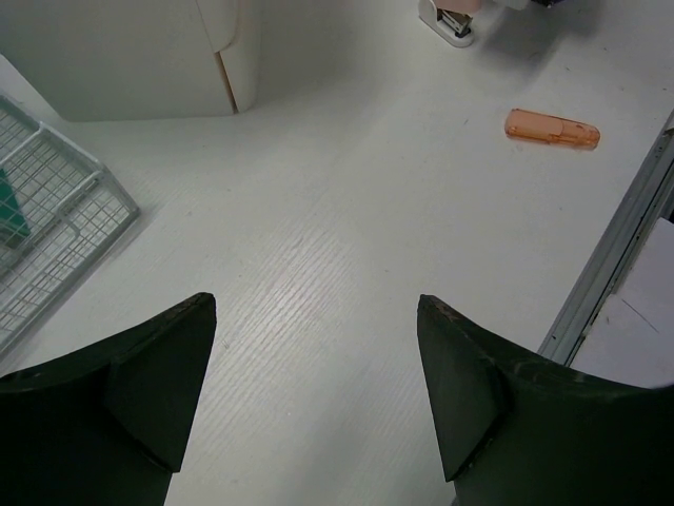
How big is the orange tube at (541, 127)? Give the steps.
Real span: about 8.8 cm
Edge pixels: (506, 121), (600, 139)
Span in pixels = sqrt((600 - 506)^2 + (139 - 121)^2) = 96 px
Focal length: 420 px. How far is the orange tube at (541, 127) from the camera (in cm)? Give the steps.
Depth = focal length * real span / span in pixels = 420 * 8.8 / 96 = 38.5 cm
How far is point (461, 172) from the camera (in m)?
0.379
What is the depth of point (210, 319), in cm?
14.4
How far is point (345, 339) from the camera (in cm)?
32.9
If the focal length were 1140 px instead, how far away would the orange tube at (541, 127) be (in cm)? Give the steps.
Depth = focal length * real span / span in pixels = 1140 * 8.8 / 96 = 104.5 cm
